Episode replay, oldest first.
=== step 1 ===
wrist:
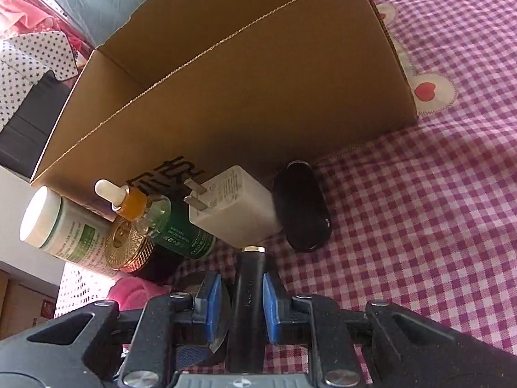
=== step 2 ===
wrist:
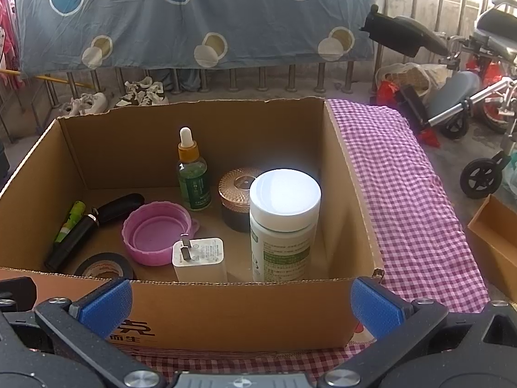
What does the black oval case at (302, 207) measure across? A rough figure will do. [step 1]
To fit around the black oval case at (302, 207), the fingers should spread 3 centimeters.
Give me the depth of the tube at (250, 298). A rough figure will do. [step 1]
The depth of the tube at (250, 298) is 13 centimeters.
